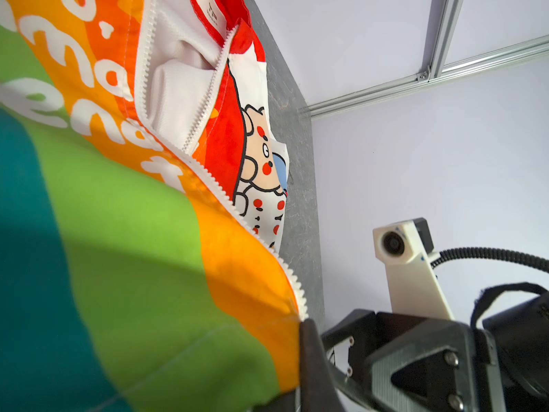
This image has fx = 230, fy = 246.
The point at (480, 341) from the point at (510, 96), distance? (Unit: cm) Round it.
78
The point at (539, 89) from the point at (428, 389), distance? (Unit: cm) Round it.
85
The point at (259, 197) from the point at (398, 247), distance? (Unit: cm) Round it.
15
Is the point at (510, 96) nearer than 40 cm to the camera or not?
No
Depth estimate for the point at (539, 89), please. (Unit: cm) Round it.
56
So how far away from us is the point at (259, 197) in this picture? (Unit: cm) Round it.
26
